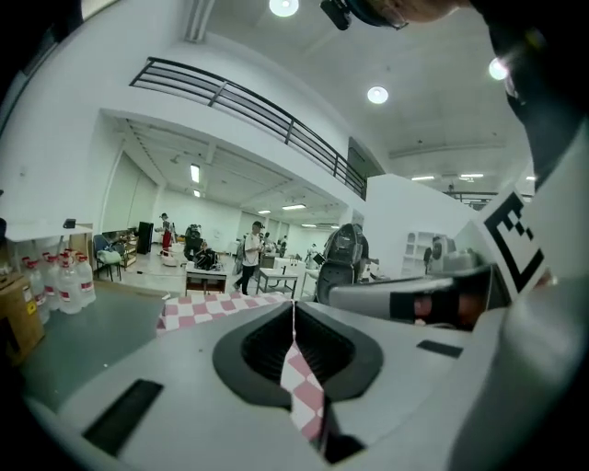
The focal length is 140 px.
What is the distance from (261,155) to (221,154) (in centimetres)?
115.5

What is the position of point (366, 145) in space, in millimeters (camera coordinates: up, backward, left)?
(3209, -4114, -2609)

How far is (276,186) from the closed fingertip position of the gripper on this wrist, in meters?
4.095

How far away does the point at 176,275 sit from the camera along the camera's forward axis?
108.85 inches

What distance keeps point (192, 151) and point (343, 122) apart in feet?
13.667

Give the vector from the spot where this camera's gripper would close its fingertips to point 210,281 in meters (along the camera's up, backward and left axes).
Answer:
(-0.739, -1.971, 1.421)

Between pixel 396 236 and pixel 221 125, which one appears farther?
pixel 396 236

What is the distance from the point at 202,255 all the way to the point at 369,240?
13.360ft

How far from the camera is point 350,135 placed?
3848 millimetres

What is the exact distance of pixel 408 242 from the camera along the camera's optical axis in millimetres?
2822

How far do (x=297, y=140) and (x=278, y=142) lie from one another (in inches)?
30.18

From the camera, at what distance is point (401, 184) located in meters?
3.208

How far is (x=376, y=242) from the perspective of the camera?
3.560m

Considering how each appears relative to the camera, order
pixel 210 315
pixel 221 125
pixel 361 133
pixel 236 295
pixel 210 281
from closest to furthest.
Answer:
pixel 210 315 → pixel 236 295 → pixel 221 125 → pixel 210 281 → pixel 361 133

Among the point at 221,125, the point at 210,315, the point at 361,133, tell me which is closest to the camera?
the point at 210,315

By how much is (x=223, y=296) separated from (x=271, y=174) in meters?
3.101

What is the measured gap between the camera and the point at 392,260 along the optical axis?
10.066 ft

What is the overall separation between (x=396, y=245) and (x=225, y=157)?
454.3cm

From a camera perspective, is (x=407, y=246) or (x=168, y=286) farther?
(x=407, y=246)

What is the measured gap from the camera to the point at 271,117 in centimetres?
222.4

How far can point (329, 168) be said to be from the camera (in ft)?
10.950

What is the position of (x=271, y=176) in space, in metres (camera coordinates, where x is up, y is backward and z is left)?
(1.469, -3.255, 0.538)

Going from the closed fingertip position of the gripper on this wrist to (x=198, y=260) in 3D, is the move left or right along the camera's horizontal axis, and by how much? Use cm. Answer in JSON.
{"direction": "left", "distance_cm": 140.2}

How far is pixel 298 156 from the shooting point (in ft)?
7.985

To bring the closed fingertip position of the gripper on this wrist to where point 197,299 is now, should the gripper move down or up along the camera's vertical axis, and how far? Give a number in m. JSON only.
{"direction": "down", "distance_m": 0.264}

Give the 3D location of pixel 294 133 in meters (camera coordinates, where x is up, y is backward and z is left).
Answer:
(2.179, -2.581, -0.027)

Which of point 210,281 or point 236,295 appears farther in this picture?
point 210,281
